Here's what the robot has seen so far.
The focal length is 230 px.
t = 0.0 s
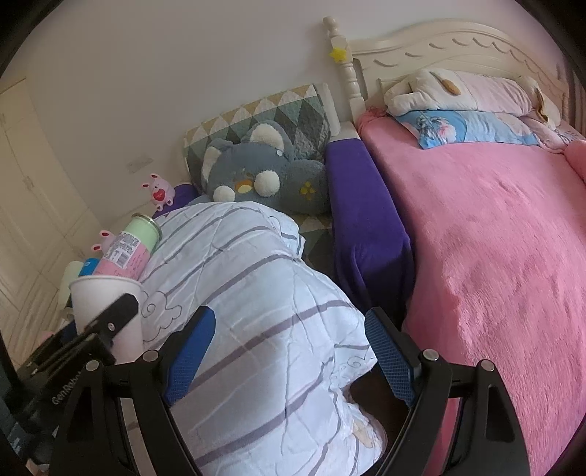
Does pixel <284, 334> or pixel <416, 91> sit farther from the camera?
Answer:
pixel <416, 91>
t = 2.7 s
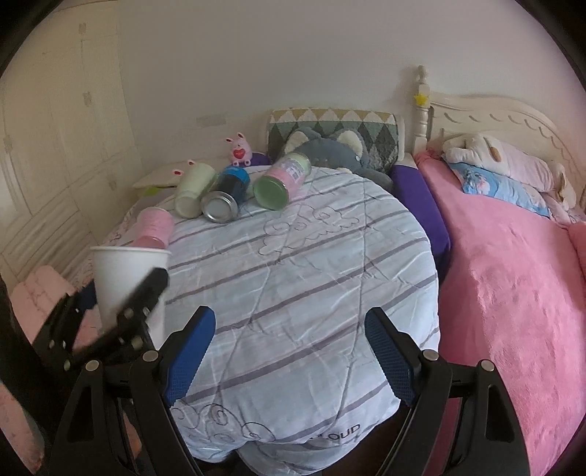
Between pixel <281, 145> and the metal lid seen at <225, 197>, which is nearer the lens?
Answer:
the metal lid seen at <225, 197>
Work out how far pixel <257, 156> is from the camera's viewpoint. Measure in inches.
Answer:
42.1 in
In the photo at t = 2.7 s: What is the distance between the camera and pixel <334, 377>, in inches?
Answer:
6.7 in
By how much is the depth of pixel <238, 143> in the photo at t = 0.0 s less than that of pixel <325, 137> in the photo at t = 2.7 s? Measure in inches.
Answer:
5.5 in
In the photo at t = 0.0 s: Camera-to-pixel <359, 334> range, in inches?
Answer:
10.2 in
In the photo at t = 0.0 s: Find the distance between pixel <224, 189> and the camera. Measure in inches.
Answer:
31.8 in
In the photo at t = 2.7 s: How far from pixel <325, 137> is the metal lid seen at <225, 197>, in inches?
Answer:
33.2 in
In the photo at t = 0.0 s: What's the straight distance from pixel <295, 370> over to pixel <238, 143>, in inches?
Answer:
35.6 in
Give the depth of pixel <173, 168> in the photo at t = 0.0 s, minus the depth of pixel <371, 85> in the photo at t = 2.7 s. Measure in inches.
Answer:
12.0 in
